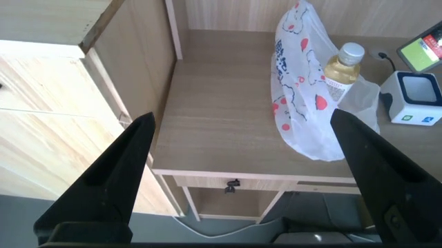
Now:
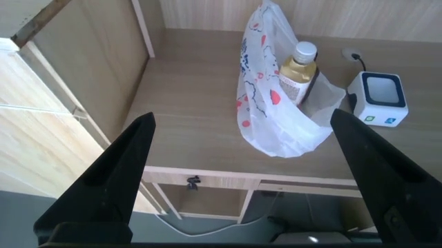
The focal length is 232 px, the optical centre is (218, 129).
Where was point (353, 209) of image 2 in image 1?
hidden
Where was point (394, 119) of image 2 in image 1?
[431, 118]
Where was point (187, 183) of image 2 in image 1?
[226, 186]
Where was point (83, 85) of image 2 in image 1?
[128, 90]
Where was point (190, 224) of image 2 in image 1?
[209, 225]
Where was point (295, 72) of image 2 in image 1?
[342, 74]
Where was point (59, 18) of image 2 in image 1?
[113, 23]
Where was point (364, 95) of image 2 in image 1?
[401, 95]
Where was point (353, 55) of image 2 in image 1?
[380, 54]
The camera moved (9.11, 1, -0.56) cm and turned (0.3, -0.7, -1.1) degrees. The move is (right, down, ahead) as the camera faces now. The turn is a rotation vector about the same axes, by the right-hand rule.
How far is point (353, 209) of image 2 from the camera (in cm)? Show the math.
In image 1: hidden, so can't triangulate
Estimated depth: about 102.1 cm
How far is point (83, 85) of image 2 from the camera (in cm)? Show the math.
In image 1: (128, 90)
Lens distortion: small
With the camera's turn undone = (128, 90) rotated by (-0.3, 0.7, 1.1) degrees = (132, 90)
Disparity in x = 132 - 83 = 49 px
Pixels from centre = 132 - 218 = -86 px
Depth = (focal length * move right - pixels from centre * move ahead) / disparity = (232 * 9.11 - (-86) * (-0.56)) / 49 = (2113.52 - 48.16) / 49 = 2065.36 / 49 = 42.2 cm
